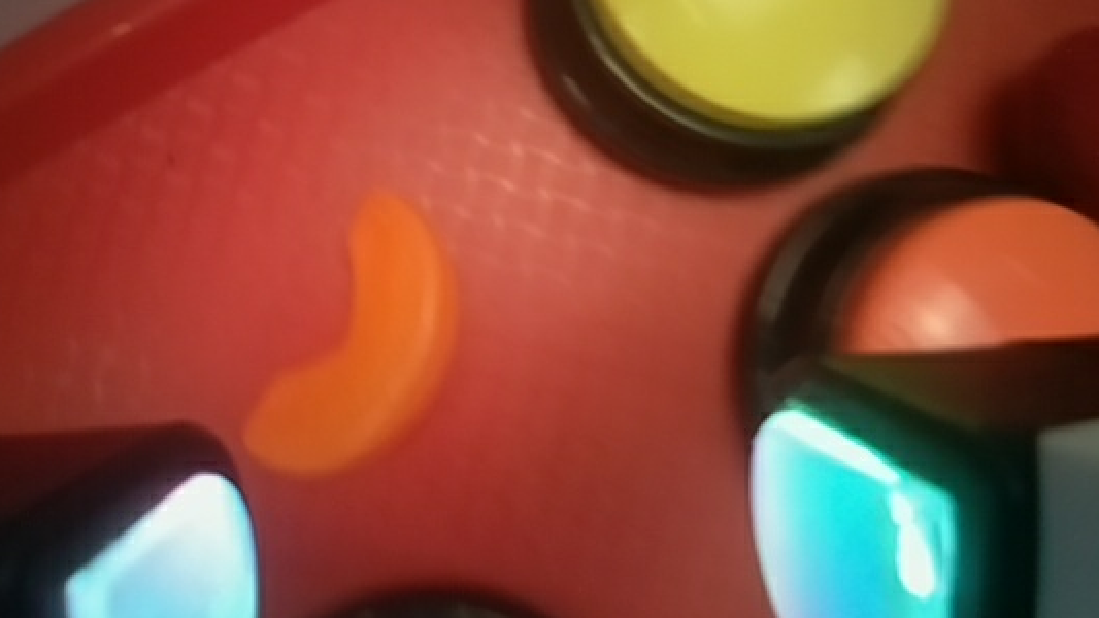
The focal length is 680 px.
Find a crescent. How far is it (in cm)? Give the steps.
Pixel: (368, 349)
Endpoints: (303, 477), (433, 234)
Apparent size = sqrt((433 - 303)**2 + (477 - 234)**2) = 276 px
Real size ~ 5.6 cm
Depth = focal length * real size / apparent size = 680 * 5.6 / 276 = 13.8 cm
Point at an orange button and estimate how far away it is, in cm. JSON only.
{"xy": [990, 279], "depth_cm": 11.8}
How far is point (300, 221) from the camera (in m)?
0.14
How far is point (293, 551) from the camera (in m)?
0.14
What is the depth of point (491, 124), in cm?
15.0
